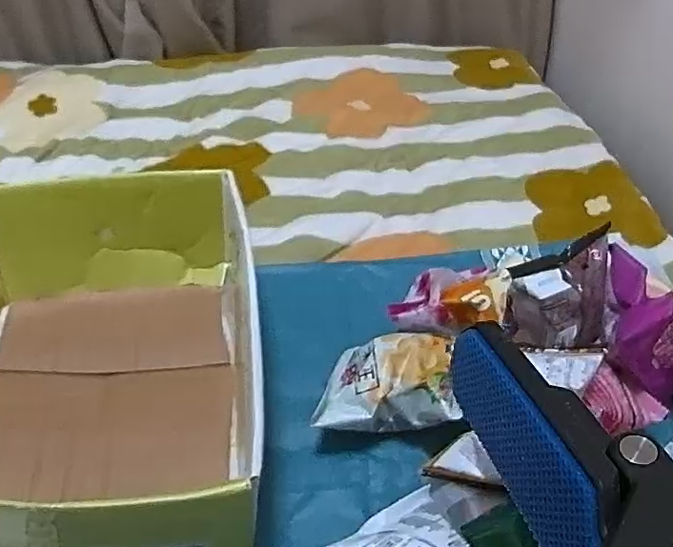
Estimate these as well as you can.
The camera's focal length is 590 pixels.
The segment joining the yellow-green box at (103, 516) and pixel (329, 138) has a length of 99.6 cm.
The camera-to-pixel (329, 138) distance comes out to 121.2 cm.
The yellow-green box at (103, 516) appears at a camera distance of 32.7 cm.
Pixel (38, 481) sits 41.9 cm from the camera.
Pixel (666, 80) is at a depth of 117.4 cm.
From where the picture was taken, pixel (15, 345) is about 51.4 cm away.
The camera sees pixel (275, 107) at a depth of 129.3 cm.
